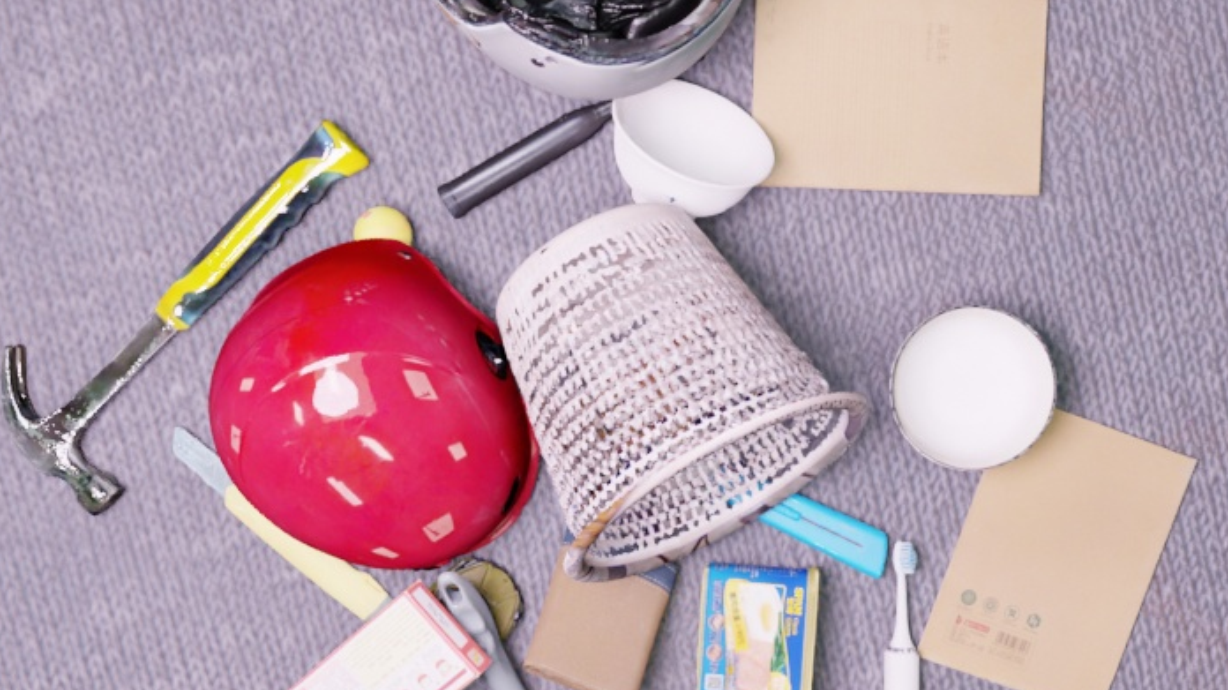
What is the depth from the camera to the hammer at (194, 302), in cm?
115.0
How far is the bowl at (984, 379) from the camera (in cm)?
115.8
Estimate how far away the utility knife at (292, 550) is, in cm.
117.3
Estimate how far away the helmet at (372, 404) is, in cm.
109.8
